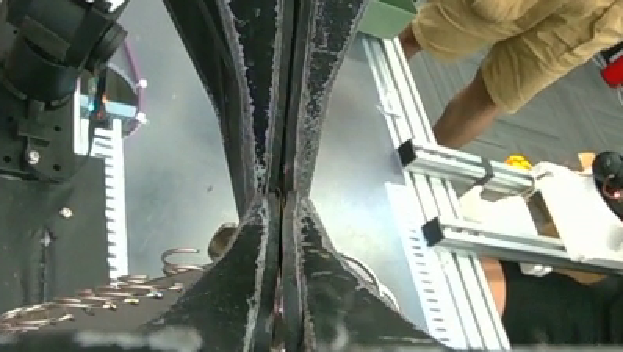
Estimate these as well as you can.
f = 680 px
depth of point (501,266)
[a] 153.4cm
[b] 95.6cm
[b]
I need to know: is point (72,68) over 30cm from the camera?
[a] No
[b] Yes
[b]
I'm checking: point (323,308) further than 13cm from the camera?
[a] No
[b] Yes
[a]
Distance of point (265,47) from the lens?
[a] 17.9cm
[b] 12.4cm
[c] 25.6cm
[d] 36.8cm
[b]
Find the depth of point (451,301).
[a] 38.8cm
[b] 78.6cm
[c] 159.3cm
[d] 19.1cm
[b]
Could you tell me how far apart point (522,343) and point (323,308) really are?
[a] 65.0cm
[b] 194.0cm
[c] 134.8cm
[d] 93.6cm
[d]
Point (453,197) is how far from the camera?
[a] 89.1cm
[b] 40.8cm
[a]
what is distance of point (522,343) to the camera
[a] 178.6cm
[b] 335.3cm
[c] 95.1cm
[c]
